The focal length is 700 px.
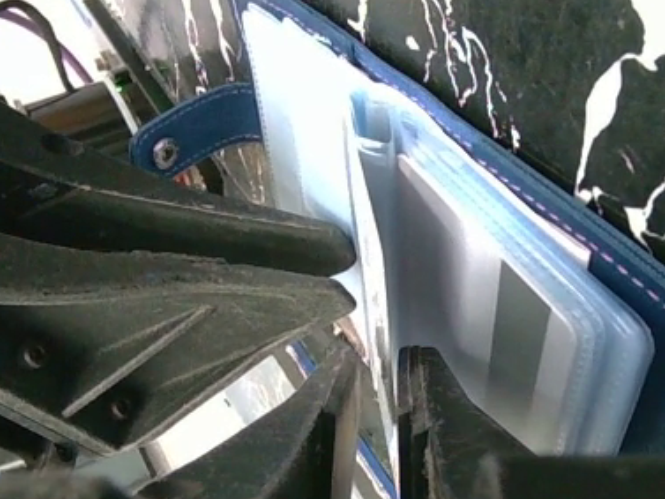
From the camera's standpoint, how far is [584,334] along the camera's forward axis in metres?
0.098

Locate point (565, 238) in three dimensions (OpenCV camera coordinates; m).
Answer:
(0.036, -0.002, 0.105)

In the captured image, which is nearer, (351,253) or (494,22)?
(494,22)

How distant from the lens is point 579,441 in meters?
0.112

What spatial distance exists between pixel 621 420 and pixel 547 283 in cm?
2.4

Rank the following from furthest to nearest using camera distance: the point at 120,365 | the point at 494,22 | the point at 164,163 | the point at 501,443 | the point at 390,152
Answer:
the point at 164,163 > the point at 120,365 > the point at 390,152 > the point at 494,22 > the point at 501,443

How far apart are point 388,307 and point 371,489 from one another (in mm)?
179

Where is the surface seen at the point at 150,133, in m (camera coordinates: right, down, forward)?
(-0.051, -0.033, 0.206)

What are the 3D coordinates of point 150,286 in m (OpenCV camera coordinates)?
(-0.042, 0.009, 0.167)

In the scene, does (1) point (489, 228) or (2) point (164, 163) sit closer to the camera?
(1) point (489, 228)

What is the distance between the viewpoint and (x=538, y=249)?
10.8cm

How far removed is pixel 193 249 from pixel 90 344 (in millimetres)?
36

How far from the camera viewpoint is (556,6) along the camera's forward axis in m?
0.094

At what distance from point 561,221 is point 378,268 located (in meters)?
0.058

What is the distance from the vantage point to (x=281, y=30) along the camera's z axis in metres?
0.168

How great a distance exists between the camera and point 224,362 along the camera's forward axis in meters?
0.193

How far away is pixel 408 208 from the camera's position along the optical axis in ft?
0.460

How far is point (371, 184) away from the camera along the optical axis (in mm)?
142

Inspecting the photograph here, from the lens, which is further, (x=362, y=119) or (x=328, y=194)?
(x=328, y=194)

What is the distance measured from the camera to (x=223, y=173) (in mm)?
346

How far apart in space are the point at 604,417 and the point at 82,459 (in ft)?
0.491

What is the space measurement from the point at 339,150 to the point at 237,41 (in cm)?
8.0

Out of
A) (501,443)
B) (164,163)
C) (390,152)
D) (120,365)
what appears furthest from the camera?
(164,163)
